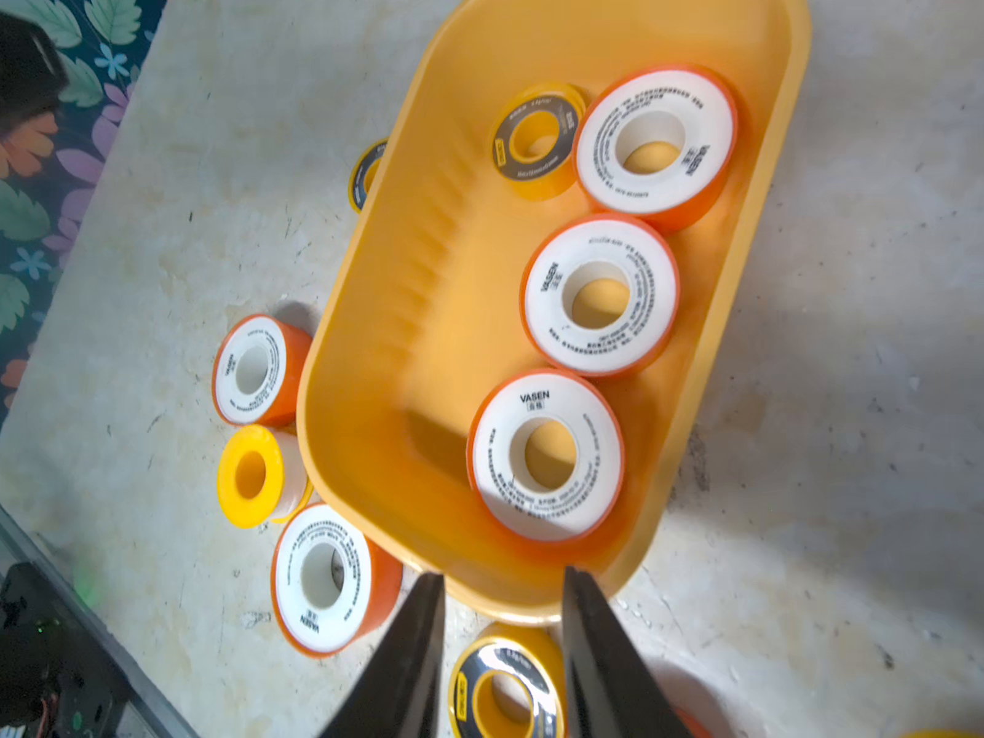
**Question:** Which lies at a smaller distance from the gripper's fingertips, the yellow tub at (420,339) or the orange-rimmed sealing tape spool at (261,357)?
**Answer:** The yellow tub

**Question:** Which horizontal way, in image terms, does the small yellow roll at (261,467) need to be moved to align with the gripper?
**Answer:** Right

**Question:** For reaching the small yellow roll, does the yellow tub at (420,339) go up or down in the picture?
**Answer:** Down

